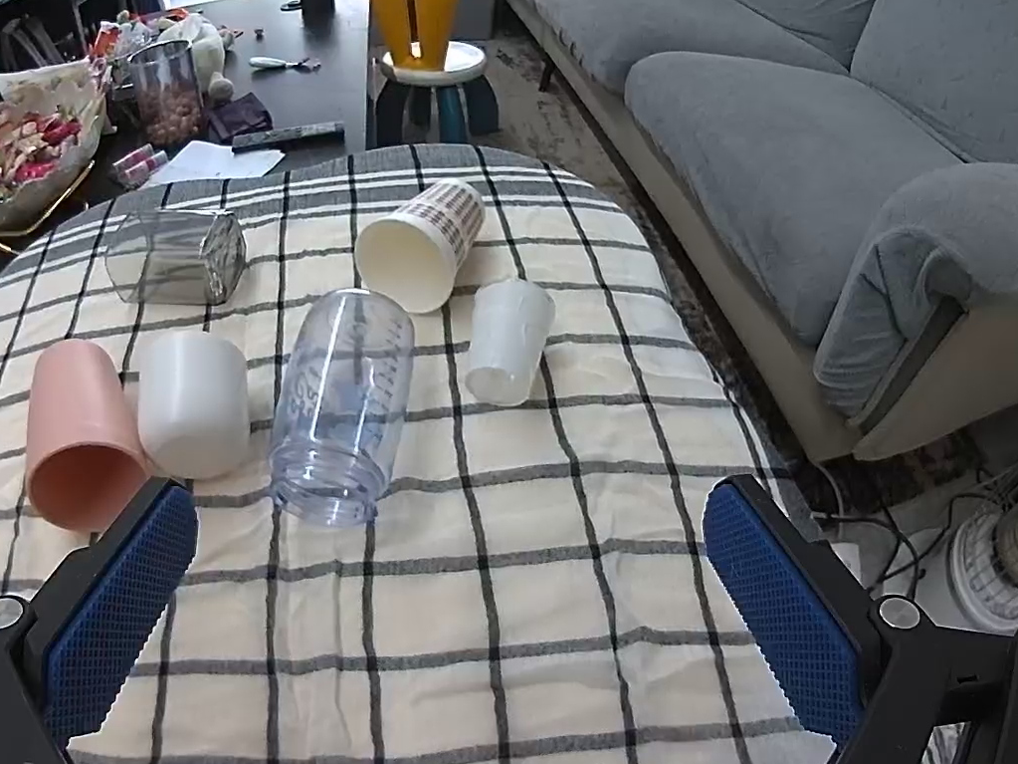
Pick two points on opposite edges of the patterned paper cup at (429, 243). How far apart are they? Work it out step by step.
Actual span ≈ 6.5 cm
Endpoints: (377, 219), (465, 260)
Span in the image = √((465 − 377)² + (260 − 219)²) = 97 px
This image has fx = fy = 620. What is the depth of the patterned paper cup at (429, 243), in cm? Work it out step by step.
Distance from the camera = focal length × actual span / span in the image = 620 × 6.5 / 97 = 41.5 cm
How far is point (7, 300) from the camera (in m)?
0.449
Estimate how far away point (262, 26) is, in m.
1.261
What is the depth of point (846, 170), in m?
0.726
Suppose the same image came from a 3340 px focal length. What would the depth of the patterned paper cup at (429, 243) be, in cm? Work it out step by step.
Distance from the camera = focal length × actual span / span in the image = 3340 × 6.5 / 97 = 223.8 cm
